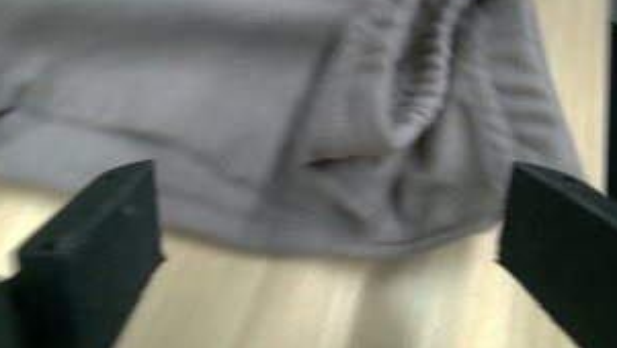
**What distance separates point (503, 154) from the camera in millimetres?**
It's about 133 mm away.

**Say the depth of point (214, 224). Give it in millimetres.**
That's 148 mm.

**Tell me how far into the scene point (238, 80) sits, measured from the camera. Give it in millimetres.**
It's roughly 172 mm from the lens.

